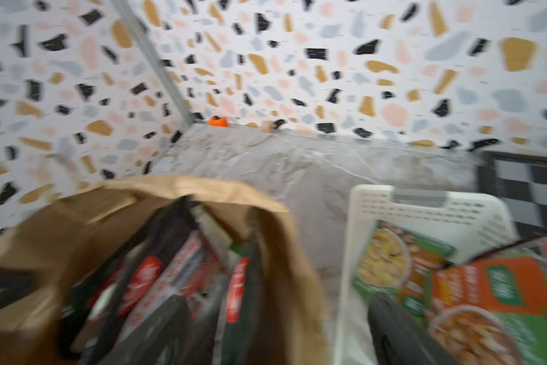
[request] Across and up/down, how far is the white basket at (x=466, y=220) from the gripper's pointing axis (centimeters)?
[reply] Right: 30.7 cm, then down: 13.9 cm
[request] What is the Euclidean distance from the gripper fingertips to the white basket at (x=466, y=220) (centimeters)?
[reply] 41.6 cm
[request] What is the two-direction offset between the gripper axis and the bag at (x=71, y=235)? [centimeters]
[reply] Left: 18.8 cm, then down: 4.7 cm
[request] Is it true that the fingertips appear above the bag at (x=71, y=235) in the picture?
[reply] No
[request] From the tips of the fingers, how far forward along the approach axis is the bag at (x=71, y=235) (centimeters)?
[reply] 9.6 cm
